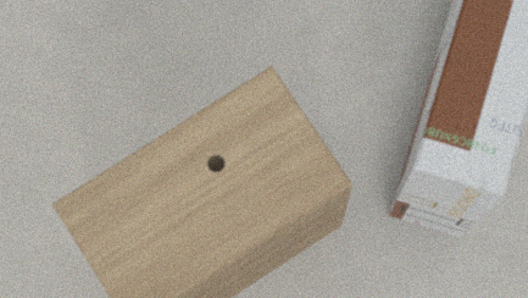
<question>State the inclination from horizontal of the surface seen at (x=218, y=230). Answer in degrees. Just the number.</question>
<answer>0</answer>
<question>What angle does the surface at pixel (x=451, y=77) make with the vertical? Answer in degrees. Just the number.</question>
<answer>89</answer>
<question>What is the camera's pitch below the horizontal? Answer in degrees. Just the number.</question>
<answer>76</answer>
